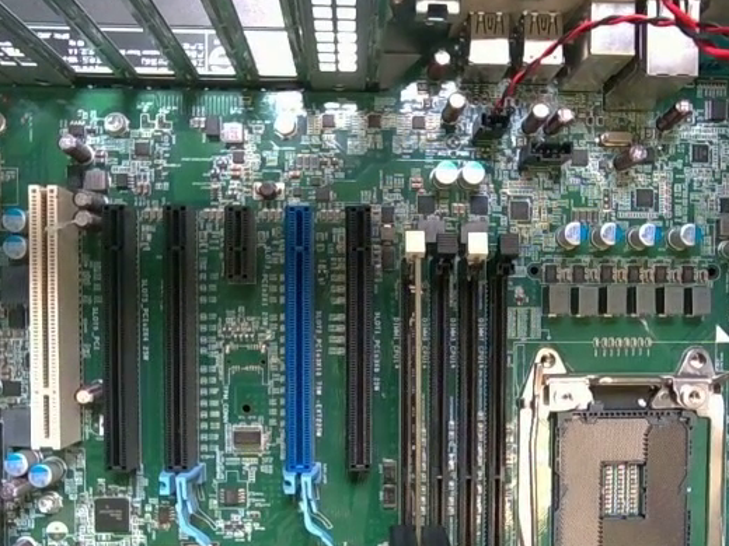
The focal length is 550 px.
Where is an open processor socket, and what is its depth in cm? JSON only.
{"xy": [628, 476], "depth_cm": 20.1}
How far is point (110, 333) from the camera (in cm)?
18.9
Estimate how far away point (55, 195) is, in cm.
17.7
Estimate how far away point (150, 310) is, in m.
0.194
